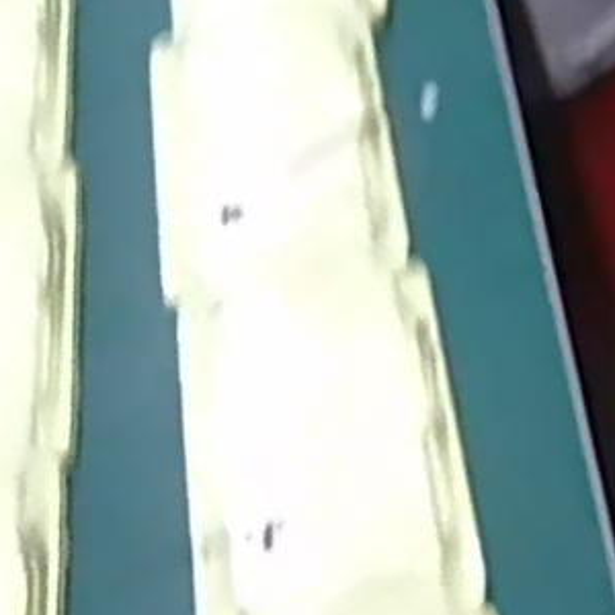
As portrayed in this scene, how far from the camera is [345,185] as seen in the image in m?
0.526

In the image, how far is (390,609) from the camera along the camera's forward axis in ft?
1.443

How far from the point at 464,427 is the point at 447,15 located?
0.204m

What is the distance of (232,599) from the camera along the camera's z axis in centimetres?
44.7

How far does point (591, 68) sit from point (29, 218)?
552mm

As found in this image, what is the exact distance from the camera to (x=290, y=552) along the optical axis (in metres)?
0.454

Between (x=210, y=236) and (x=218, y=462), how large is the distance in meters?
0.096

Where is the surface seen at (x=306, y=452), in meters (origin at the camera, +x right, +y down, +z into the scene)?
(0.000, 0.052, 0.473)

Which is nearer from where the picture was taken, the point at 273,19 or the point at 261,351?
the point at 261,351

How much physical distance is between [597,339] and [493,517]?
35.3 cm

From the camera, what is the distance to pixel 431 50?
56.3 centimetres

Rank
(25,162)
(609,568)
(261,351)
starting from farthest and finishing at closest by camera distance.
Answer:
(25,162)
(261,351)
(609,568)

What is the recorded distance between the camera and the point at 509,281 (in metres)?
0.501

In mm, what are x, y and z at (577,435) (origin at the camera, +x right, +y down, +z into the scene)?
(99, 47, 474)

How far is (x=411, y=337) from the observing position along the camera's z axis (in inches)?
19.22

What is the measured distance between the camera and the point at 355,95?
547 mm

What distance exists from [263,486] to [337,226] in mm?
112

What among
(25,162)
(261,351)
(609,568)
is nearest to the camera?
(609,568)

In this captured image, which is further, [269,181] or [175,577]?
[269,181]

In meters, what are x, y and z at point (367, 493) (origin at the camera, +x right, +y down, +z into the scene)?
(0.022, 0.066, 0.463)

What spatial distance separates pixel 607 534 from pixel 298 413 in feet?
0.392

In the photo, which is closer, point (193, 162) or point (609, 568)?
point (609, 568)

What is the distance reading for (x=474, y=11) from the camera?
576 mm
